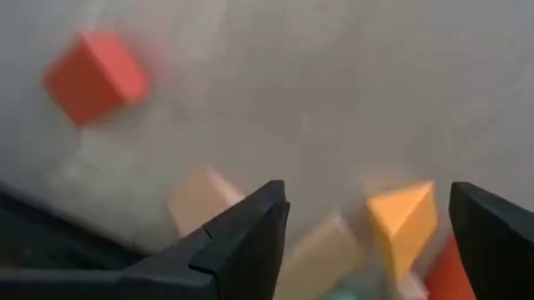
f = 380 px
Prompt: Is the orange block seen at (x=97, y=79) narrower than 20 mm or not? True or false?
Response: False

Prompt: Hey, the place where the orange block seen at (x=97, y=79) is: how would the tan block seen at (x=326, y=257) have to move to get there, in the camera's left/right, up/down and forward/back? Report lengths in millimetres. A rough figure will do.
Response: 95 mm left; 95 mm up; 66 mm back

